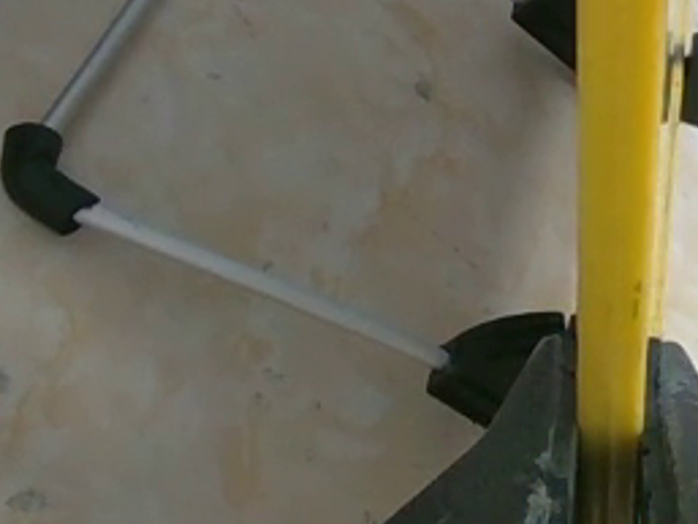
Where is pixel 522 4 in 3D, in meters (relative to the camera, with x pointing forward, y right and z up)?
(0.381, 0.057, 0.085)

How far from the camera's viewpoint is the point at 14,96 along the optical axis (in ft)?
0.895

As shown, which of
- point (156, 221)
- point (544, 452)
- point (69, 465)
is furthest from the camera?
point (156, 221)

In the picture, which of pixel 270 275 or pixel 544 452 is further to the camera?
pixel 270 275

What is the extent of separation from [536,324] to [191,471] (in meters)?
0.093

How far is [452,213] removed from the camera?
0.319 meters

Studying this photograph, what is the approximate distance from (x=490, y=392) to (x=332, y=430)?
3.9 centimetres

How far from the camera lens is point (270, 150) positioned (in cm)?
30.1

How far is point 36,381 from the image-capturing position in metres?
0.239

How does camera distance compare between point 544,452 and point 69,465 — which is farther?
point 69,465

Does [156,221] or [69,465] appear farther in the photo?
[156,221]

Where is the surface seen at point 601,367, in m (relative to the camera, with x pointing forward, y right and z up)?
(0.106, 0.023, -0.010)

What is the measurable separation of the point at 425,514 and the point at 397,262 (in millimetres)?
210

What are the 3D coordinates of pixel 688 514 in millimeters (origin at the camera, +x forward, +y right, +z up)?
(87, 26, -19)

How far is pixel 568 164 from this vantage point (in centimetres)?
35.5

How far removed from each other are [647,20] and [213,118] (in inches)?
8.79

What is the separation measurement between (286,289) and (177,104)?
0.055 metres

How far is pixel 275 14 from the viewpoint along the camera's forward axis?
329 millimetres

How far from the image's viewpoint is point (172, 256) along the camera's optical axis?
0.878 feet

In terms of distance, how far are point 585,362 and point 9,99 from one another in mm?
194

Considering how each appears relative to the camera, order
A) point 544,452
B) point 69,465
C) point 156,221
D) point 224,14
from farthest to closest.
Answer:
1. point 224,14
2. point 156,221
3. point 69,465
4. point 544,452

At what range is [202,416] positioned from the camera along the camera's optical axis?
0.251 metres

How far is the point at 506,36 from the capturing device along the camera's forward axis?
1.242 feet
